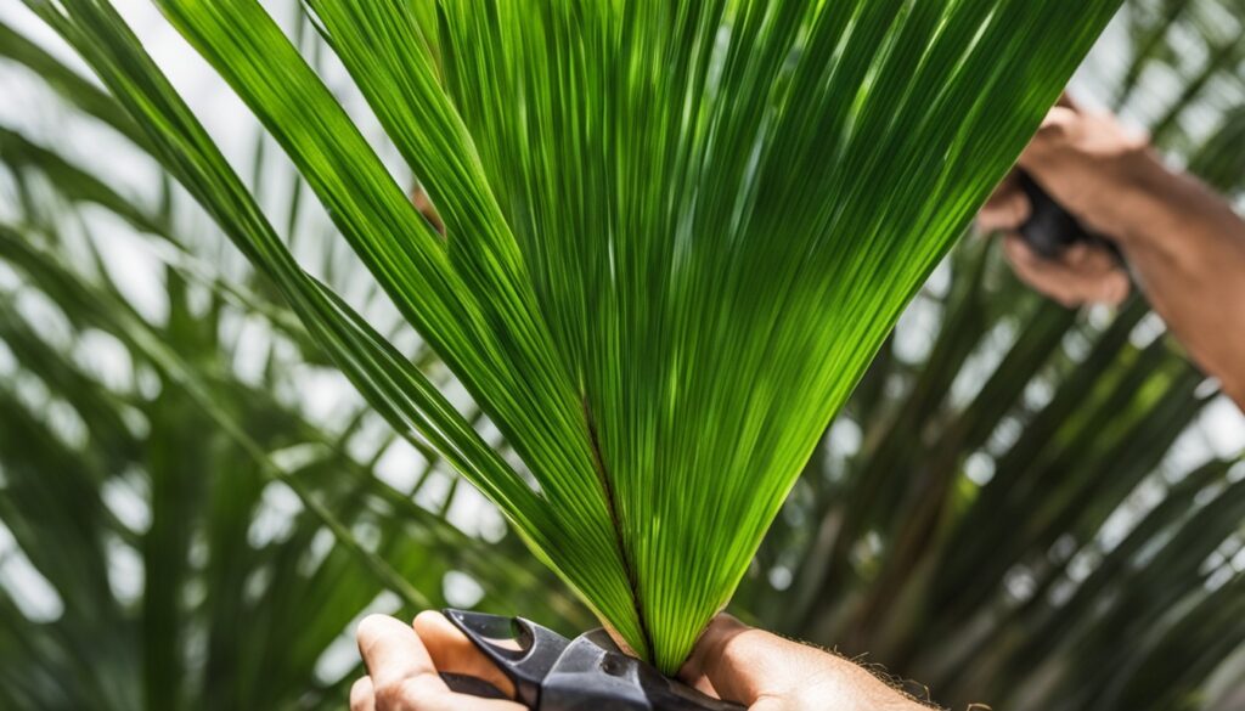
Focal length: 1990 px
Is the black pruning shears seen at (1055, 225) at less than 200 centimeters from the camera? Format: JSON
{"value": true}
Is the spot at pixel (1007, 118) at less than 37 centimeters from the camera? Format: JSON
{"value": false}
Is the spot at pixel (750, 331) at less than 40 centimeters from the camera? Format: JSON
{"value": false}
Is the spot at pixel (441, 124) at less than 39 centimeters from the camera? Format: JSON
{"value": false}
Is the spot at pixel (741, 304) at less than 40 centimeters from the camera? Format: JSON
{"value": false}
